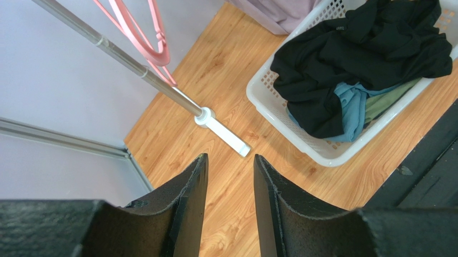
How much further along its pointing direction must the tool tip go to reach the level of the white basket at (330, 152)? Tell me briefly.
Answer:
About 160 millimetres.
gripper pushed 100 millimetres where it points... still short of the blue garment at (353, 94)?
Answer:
yes
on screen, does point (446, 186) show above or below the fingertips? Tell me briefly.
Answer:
In the picture, point (446, 186) is below the fingertips.
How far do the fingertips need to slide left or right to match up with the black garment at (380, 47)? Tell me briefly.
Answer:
From here, 230 millimetres to the right.
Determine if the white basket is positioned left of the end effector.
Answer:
no
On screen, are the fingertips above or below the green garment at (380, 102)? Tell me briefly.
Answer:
In the photo, the fingertips are below the green garment at (380, 102).
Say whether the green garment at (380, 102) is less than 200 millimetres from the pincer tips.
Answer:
no
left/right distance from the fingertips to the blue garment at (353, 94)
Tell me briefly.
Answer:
Just about 217 millimetres to the right.
